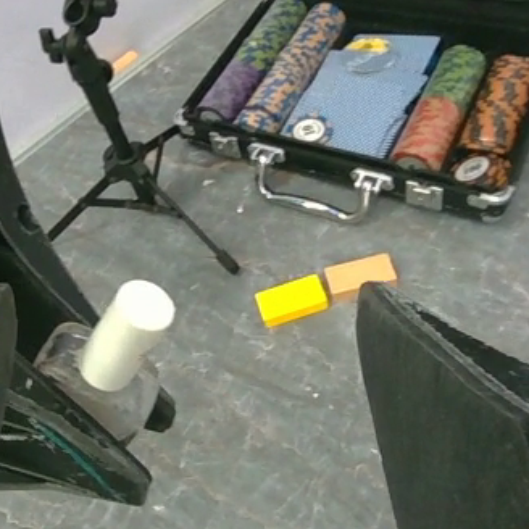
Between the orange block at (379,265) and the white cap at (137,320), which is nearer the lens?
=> the white cap
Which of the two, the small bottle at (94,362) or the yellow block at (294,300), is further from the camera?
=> the yellow block
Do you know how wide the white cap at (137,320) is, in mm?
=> 14 millimetres
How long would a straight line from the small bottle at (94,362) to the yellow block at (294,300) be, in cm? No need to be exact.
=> 36 centimetres
